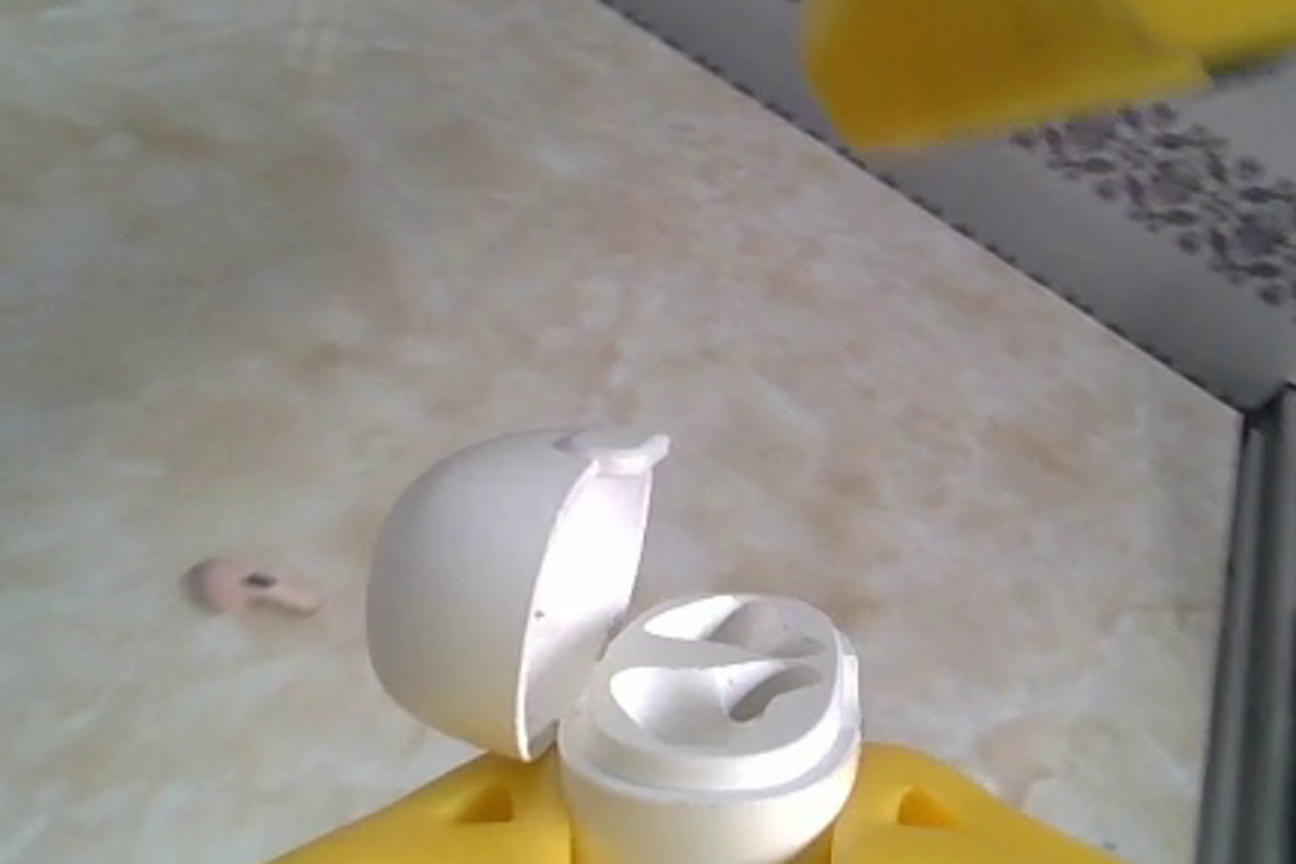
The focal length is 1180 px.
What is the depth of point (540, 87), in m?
0.630
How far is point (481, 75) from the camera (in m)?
0.612
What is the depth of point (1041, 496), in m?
0.541
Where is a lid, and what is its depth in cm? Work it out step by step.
Pixel: (510, 549)
Edge pixels: (461, 738), (537, 434)
Size in pixels = √((537 − 461)² + (738 − 434)²) = 313 px
True size ≈ 2.2 cm
Depth = focal length × true size / size in pixels = 1180 × 2.2 / 313 = 8.3 cm
